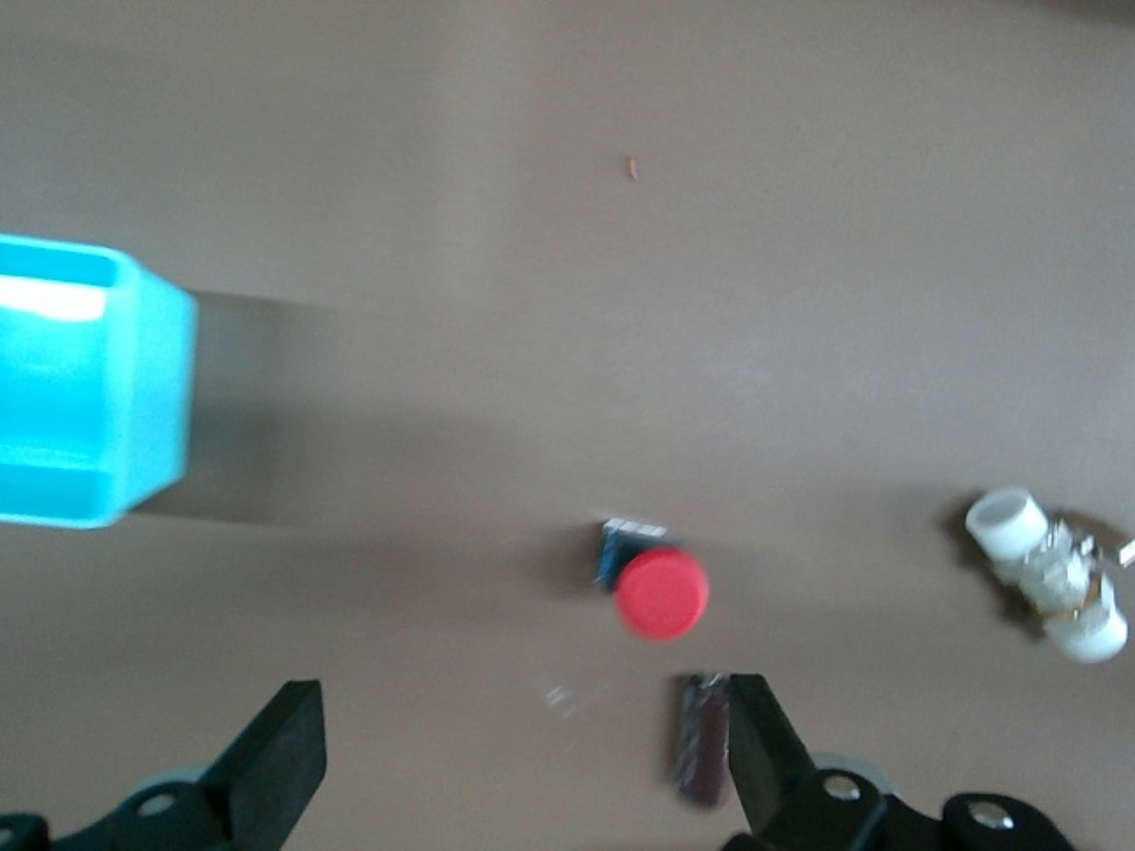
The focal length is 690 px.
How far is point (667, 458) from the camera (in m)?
0.367
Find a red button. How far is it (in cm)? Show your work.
Position in the image: (664, 584)
Endpoints: (616, 593), (708, 593)
Size in pixels = 708 - 616 = 92 px
Actual size ~ 4.1 cm
Depth = focal length * actual size / size in pixels = 690 * 4.1 / 92 = 30.7 cm
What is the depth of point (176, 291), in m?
0.316
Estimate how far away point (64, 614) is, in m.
0.342
